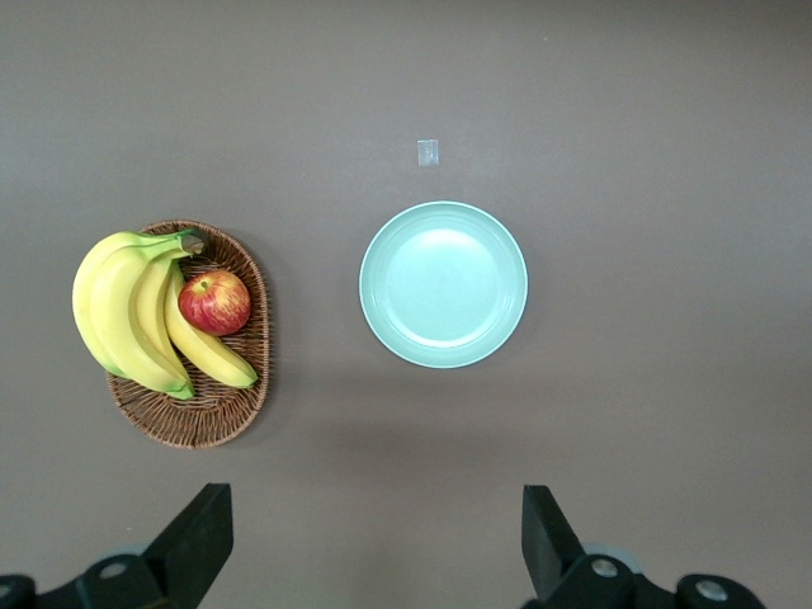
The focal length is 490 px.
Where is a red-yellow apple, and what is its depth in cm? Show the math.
Position in the image: (212, 301)
Edges: (197, 275), (235, 331)
Span in the image = √((235 - 197)² + (331 - 275)²) = 68 px
Physical span ≈ 7.6 cm
Distance = focal length × physical span / span in the image = 490 × 7.6 / 68 = 54.8 cm
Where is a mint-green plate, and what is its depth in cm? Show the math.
Position in the image: (444, 272)
Edges: (359, 284), (527, 284)
Span in the image = 527 - 359 = 168 px
Physical span ≈ 19.8 cm
Distance = focal length × physical span / span in the image = 490 × 19.8 / 168 = 57.8 cm
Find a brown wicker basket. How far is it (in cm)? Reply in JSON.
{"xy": [209, 419], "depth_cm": 62.6}
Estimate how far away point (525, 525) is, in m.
0.145
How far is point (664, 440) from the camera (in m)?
0.614
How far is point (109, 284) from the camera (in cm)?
50.4
